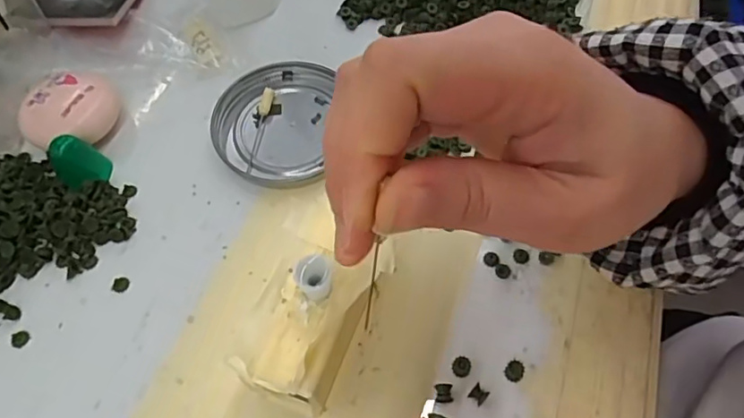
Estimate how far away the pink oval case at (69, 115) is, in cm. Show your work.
Edges: (17, 113), (121, 113)
Actual size ~ 5.5 cm
Apparent size = 121 - 17 = 104 px
Focal length ~ 560 px
Depth = focal length * actual size / apparent size = 560 * 5.5 / 104 = 29.6 cm
